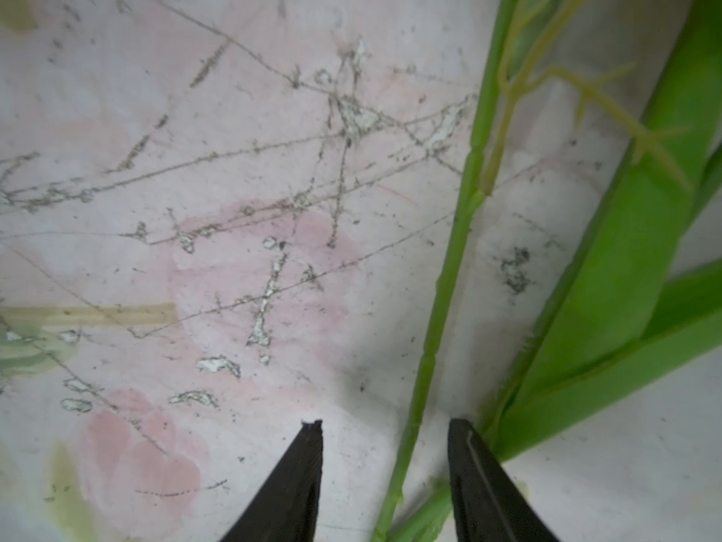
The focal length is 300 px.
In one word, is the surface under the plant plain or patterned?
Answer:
Patterned
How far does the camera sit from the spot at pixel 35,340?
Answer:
~13.7 cm.
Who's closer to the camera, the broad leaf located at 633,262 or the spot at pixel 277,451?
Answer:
The broad leaf located at 633,262.
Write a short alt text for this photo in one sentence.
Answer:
Two dark gripper tips reach toward a thin green stem and some wide green leaves lying on a scratched, pale surface with faded floral patterns.
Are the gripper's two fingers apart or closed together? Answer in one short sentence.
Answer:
The gripper's two fingers are apart, with a gap between them.
